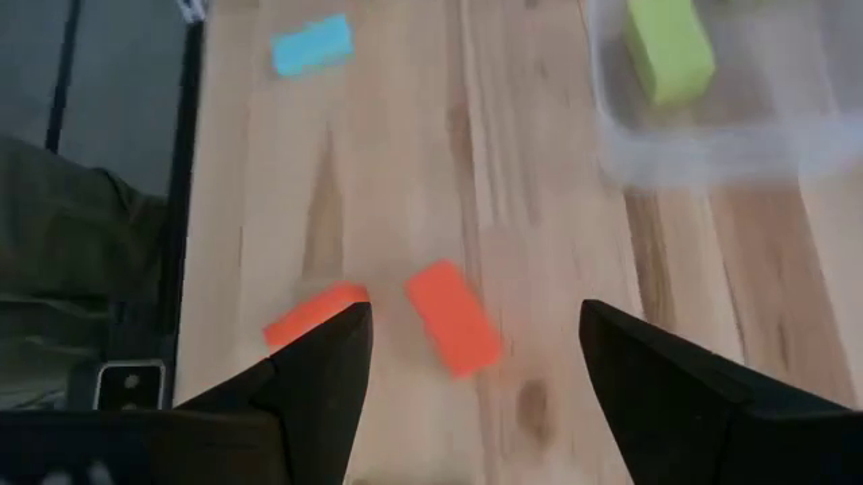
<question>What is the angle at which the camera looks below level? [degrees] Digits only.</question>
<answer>69</answer>
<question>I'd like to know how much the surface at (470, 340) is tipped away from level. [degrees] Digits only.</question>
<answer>5</answer>
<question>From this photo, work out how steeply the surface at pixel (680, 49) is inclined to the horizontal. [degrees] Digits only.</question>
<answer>3</answer>
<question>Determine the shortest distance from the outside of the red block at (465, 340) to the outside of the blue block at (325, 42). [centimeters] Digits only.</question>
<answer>19.0</answer>
